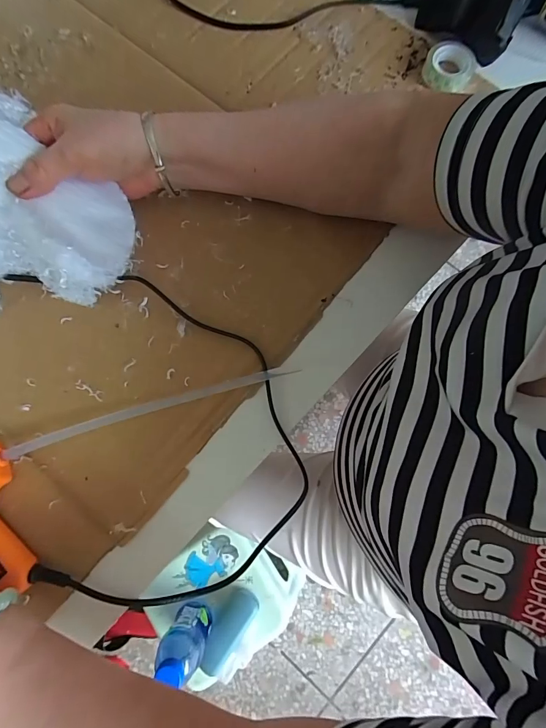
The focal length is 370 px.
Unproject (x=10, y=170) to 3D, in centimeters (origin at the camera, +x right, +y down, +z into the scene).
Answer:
(-19.2, -14.2, 27.4)

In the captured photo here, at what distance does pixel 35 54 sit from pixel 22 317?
0.287m

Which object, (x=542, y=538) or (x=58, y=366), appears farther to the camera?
(x=58, y=366)

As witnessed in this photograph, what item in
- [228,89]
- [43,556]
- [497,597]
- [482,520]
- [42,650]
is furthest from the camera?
[228,89]

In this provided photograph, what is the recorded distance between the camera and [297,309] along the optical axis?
1.059 feet

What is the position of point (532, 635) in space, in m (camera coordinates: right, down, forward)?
(0.102, 0.106, 0.146)

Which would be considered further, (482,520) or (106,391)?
(106,391)

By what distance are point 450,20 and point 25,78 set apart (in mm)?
429

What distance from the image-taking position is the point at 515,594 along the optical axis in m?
0.161

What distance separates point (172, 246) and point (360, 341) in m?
0.213

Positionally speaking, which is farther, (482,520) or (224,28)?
(224,28)

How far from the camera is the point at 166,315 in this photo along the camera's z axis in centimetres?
31.8

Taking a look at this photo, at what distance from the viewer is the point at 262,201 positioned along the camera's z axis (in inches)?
13.06

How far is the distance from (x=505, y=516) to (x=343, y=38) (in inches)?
17.80

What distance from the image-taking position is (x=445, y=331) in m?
0.253

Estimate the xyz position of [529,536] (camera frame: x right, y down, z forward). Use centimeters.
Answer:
(11.9, 8.0, 17.4)

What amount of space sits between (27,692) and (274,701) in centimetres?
101.5

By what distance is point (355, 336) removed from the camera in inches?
15.84

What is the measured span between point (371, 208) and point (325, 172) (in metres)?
0.052

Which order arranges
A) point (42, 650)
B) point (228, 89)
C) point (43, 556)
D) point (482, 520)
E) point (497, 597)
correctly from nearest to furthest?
1. point (497, 597)
2. point (482, 520)
3. point (42, 650)
4. point (43, 556)
5. point (228, 89)

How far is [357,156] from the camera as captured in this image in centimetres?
28.5

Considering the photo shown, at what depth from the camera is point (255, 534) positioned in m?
0.479

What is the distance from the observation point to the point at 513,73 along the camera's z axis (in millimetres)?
377
